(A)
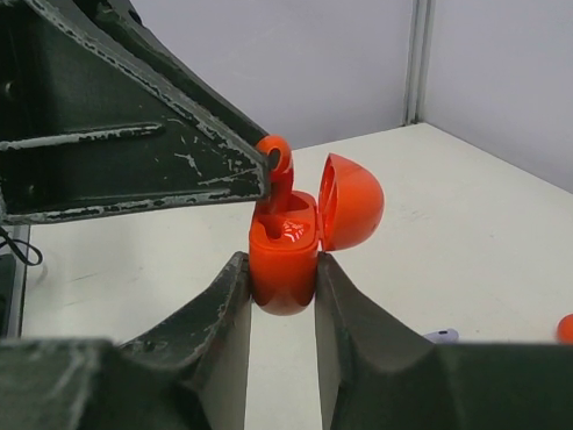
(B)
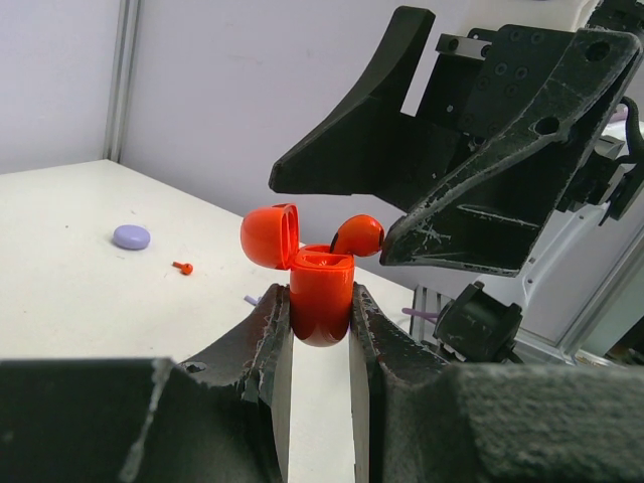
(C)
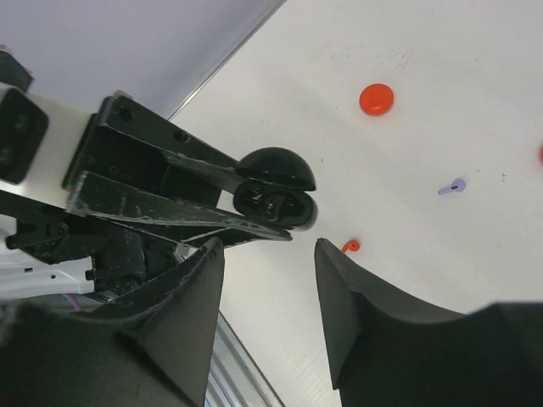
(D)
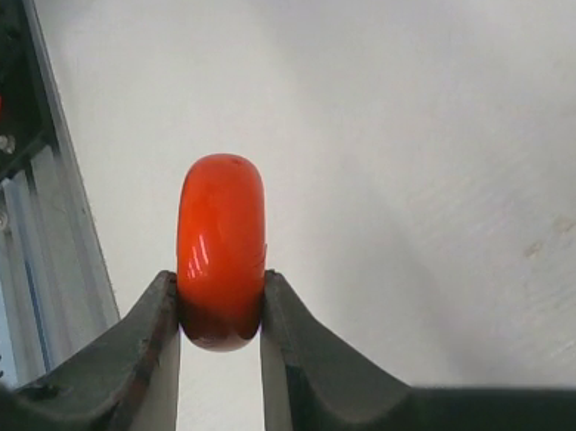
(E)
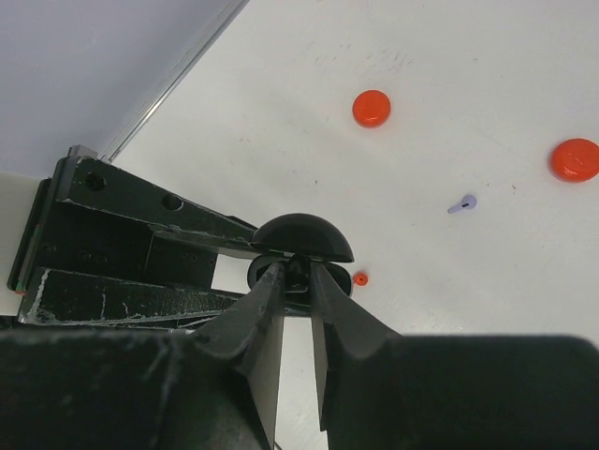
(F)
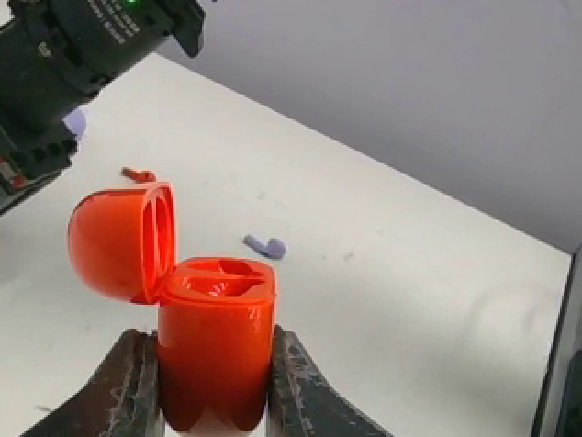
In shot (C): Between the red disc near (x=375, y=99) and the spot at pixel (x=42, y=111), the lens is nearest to the spot at pixel (x=42, y=111).
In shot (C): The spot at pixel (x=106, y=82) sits 608 mm from the camera.
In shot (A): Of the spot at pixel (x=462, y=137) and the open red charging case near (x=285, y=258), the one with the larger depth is the spot at pixel (x=462, y=137).
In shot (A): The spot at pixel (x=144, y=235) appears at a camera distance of 579 mm.
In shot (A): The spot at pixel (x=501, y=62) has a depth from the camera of 705 mm.
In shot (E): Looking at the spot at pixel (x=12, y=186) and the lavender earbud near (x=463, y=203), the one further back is the lavender earbud near (x=463, y=203).
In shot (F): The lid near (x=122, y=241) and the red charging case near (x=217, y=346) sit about 24 mm from each other.
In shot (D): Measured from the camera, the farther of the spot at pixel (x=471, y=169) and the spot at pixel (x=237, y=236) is the spot at pixel (x=471, y=169).
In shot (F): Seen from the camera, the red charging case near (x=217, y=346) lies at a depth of 118 mm.
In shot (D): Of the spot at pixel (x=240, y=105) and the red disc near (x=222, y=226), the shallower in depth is the red disc near (x=222, y=226).
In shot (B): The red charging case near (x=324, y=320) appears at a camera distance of 123 mm.
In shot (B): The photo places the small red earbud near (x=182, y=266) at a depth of 562 mm.
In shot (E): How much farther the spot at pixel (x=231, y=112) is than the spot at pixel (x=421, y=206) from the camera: 98 mm.
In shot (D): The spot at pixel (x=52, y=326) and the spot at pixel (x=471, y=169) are 251 mm apart.
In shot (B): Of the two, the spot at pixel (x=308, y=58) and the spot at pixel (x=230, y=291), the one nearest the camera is the spot at pixel (x=230, y=291).
